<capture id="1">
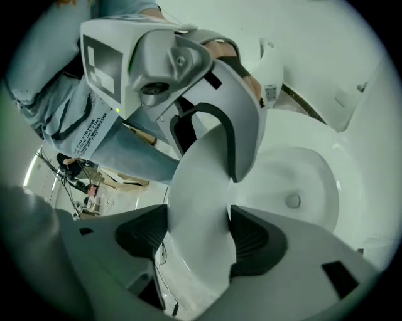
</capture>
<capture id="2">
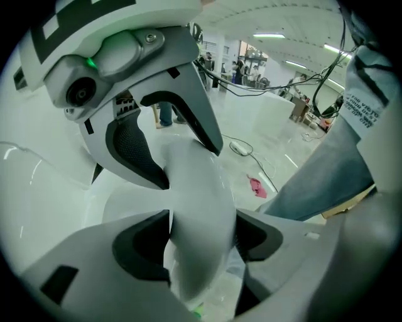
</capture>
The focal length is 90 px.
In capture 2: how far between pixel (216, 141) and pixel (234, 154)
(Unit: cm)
95.2

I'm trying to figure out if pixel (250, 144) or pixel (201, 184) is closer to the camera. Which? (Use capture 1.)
pixel (201, 184)

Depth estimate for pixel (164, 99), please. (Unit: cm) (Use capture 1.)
9.5

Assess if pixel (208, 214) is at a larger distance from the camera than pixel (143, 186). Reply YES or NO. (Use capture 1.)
NO

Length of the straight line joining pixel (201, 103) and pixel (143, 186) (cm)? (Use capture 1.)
137.0

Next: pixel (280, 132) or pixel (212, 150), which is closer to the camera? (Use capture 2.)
pixel (212, 150)

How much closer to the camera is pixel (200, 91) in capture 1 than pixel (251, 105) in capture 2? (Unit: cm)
107.9

